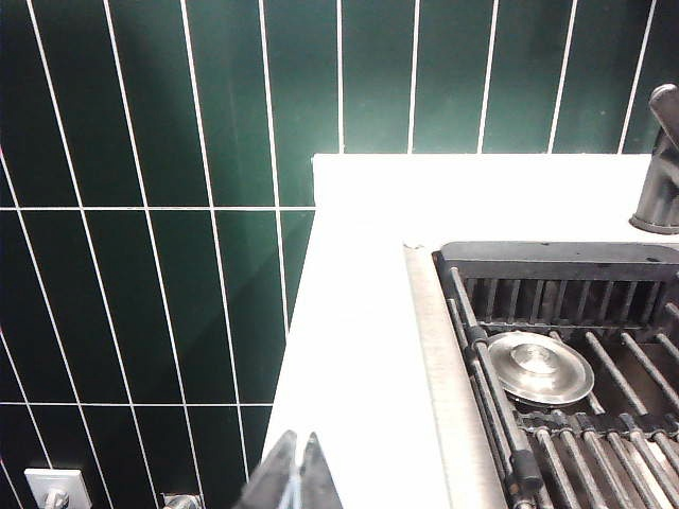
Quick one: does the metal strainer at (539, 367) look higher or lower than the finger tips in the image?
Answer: In the image, the metal strainer at (539, 367) appears higher than the finger tips.
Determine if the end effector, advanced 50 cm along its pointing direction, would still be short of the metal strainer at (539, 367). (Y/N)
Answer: N
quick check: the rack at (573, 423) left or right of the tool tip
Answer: Right, as far as I can tell.
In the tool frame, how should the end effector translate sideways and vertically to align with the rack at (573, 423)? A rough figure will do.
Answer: To center the rack at (573, 423) on the tool axis, the gripper moves 16 cm to the right and 19 cm down.
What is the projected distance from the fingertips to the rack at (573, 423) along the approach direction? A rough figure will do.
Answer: Still 18 cm.
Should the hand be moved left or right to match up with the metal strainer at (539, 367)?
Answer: Right.
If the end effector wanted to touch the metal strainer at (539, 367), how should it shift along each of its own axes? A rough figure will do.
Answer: It's 15 cm to the right, 18 cm down and 22 cm forward.
